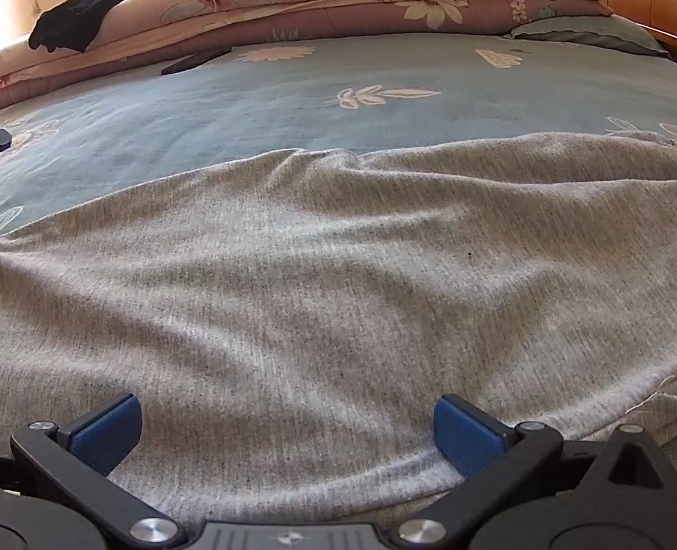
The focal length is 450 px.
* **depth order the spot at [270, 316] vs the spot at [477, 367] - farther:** The spot at [270, 316].
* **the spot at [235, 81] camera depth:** 0.59 m.
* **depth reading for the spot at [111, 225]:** 0.27 m.
